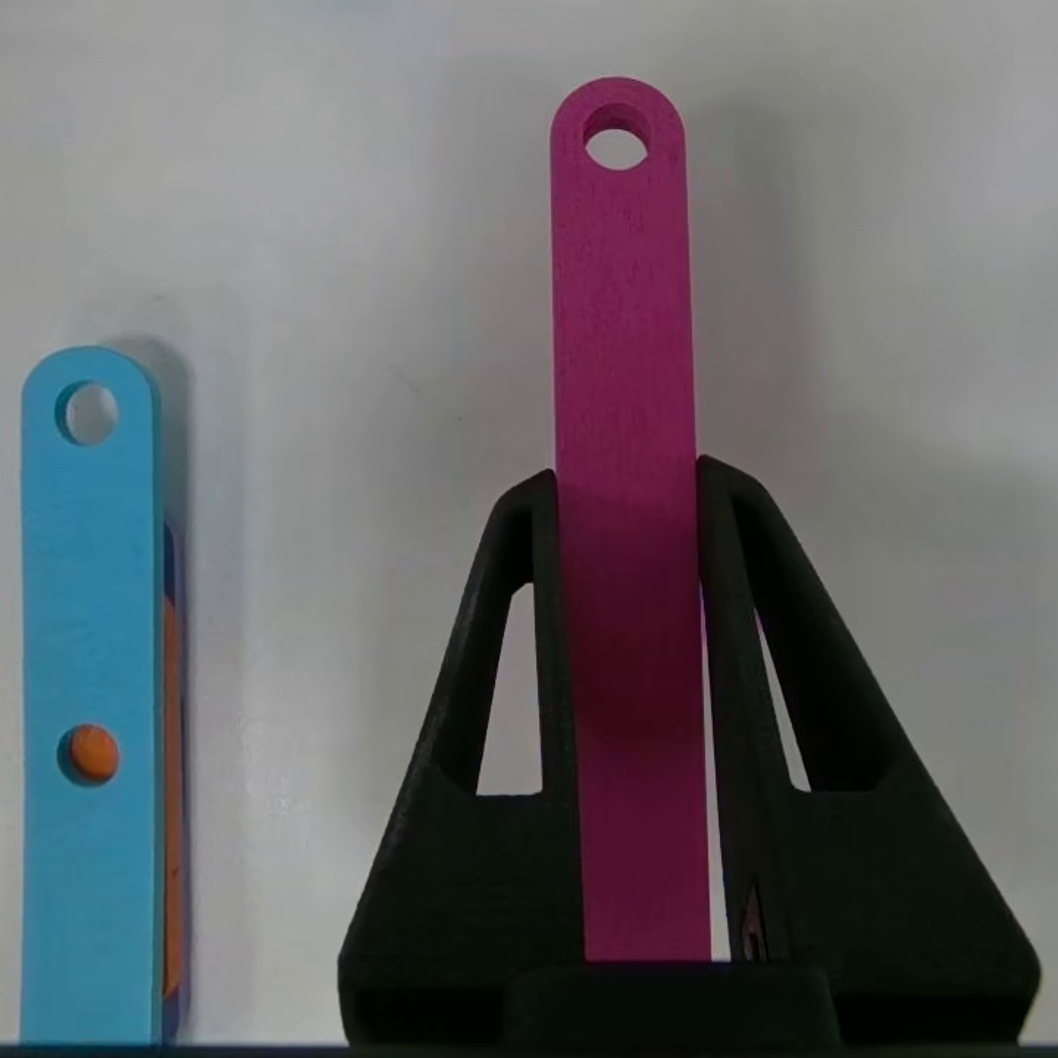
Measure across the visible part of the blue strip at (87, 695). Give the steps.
True size ≈ 2.0 cm
Edge pixels: (23, 695), (160, 695)
Size in pixels = 160 - 23 = 137 px
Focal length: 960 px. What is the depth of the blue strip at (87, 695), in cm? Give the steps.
Depth = focal length · true size / size in pixels = 960 · 2.0 / 137 = 14.0 cm
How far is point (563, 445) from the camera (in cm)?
12.7
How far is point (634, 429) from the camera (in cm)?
12.7
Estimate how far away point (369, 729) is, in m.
0.148
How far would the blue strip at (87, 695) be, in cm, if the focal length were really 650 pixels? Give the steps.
Depth = focal length · true size / size in pixels = 650 · 2.0 / 137 = 9.5 cm
